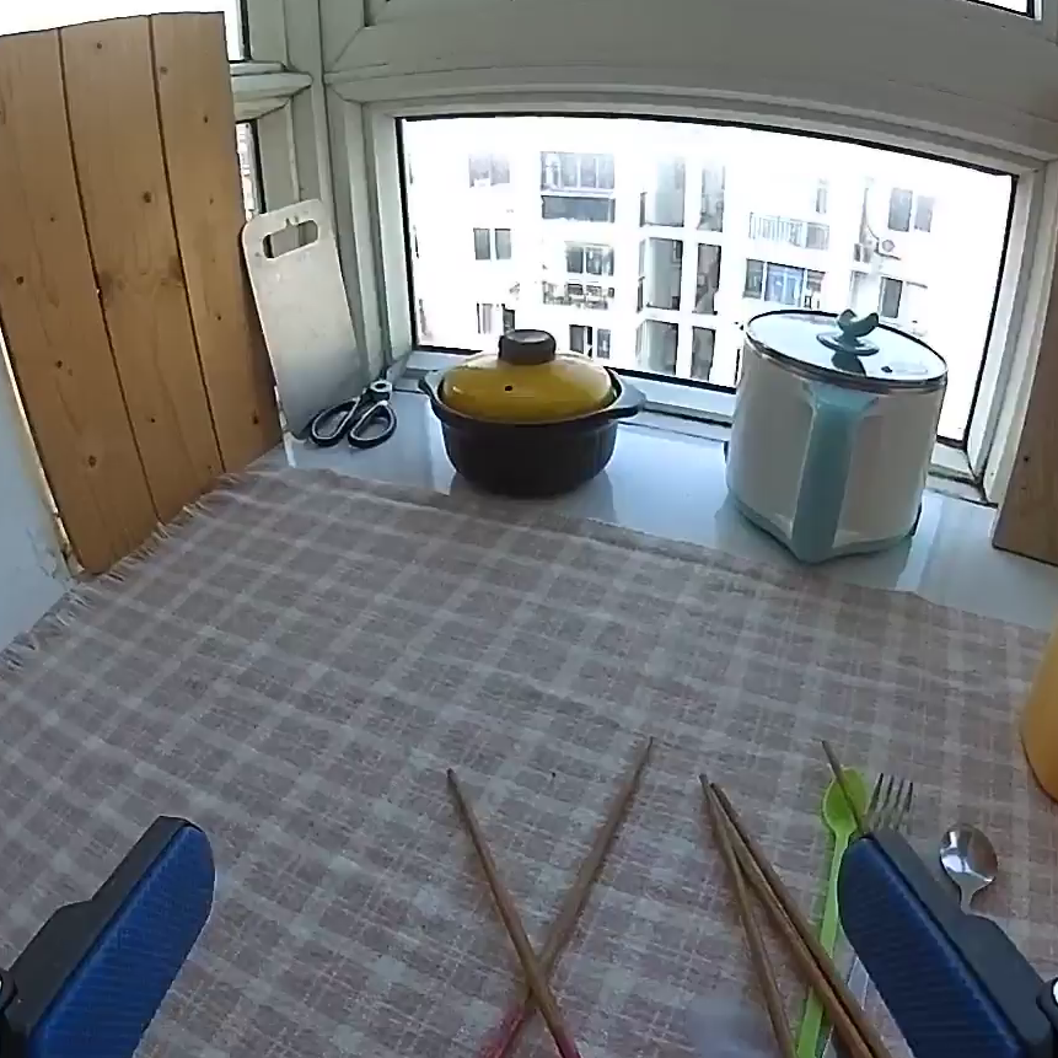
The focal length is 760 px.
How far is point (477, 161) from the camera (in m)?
0.71
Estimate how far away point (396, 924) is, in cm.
33.4
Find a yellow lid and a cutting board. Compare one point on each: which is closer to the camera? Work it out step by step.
Yellow lid: at (517, 385), depth ~ 59.3 cm
Cutting board: at (300, 285), depth ~ 70.0 cm
Depths: 59.3 < 70.0
Closer to the camera: yellow lid
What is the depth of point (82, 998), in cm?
6.9
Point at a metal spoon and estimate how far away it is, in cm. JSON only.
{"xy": [968, 857], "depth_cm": 33.7}
